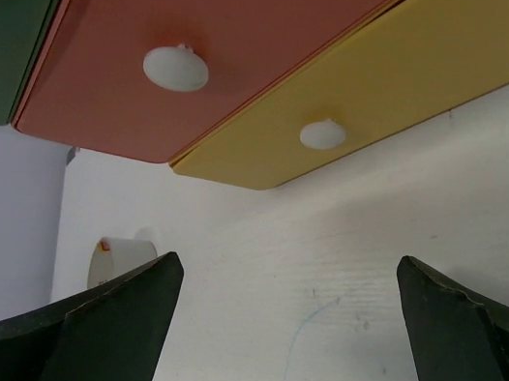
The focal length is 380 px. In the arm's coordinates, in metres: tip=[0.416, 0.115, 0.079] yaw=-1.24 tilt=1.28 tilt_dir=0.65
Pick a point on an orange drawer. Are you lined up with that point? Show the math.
Orange drawer: at (218, 34)
Spot straight below the gripper: (383, 278)
Error right in the picture ≈ 0.021 m, ignoring height (the point only appears left of the landing spot because of the viewpoint)
Error up in the picture ≈ 0.065 m
Picture right, in the arm's axes = (cos(yaw), sin(yaw)) = (cos(-1.24), sin(-1.24)) = (0.325, -0.946)
Picture up, in the arm's axes = (-sin(yaw), cos(yaw)) = (0.946, 0.325)
Move = error right × picture right + error up × picture up = 0.021 × (0.325, -0.946) + 0.065 × (0.946, 0.325) = (0.068, 0.001) m
Target = tip + move = (0.416, 0.115) + (0.068, 0.001) = (0.484, 0.116) m
Distance to move = √(0.068² + 0.001²) = 0.068 m
Lined up (within 0.02 m)? 0.068 ≥ 0.02, so no
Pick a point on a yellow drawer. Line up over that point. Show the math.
Yellow drawer: at (421, 82)
Spot straight below the gripper: (383, 278)
Error right in the picture ≈ 0.049 m
Error up in the picture ≈ 0.069 m
Picture right, in the arm's axes = (cos(yaw), sin(yaw)) = (cos(-1.24), sin(-1.24)) = (0.325, -0.946)
Picture up, in the arm's axes = (-sin(yaw), cos(yaw)) = (0.946, 0.325)
Move = error right × picture right + error up × picture up = 0.049 × (0.325, -0.946) + 0.069 × (0.946, 0.325) = (0.081, -0.024) m
Target = tip + move = (0.416, 0.115) + (0.081, -0.024) = (0.497, 0.091) m
Distance to move = √(0.081² + (-0.024)²) = 0.084 m
Lined up before moving (within 0.02 m)? 0.084 ≥ 0.02, so no
